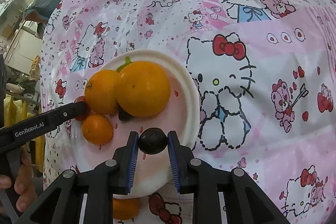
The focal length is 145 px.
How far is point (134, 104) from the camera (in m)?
0.149
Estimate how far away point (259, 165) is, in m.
0.099
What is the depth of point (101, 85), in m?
0.174
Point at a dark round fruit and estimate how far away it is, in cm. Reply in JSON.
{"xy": [152, 140], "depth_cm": 11.2}
